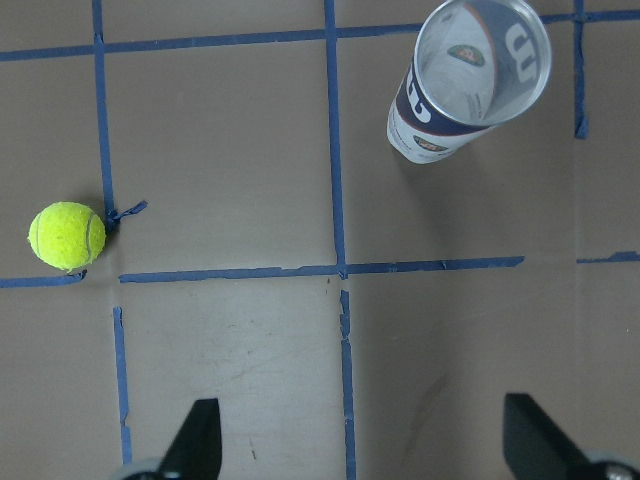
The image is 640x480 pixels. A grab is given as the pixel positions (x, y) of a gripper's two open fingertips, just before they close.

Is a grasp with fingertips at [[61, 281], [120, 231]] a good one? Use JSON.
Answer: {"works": false, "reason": "slips"}

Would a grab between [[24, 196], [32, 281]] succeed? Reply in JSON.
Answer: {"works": false, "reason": "misses"}

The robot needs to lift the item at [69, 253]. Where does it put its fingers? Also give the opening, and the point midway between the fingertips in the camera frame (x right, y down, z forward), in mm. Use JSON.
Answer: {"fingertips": [[67, 192], [76, 277]], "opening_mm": 85, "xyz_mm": [-250, -4, 457]}

